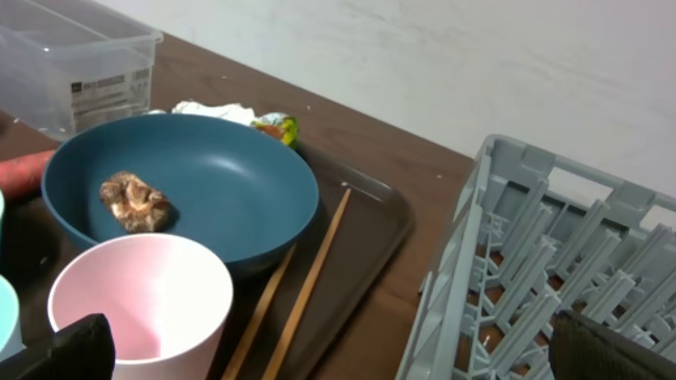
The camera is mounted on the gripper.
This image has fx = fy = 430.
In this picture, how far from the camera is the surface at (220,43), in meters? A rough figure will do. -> 0.71
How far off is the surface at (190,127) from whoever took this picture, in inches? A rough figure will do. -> 16
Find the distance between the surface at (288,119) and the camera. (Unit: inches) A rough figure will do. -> 17
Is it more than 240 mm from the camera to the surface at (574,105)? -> yes
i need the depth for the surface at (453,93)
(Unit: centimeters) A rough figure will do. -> 58
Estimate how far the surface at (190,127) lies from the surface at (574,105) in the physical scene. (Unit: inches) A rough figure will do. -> 18
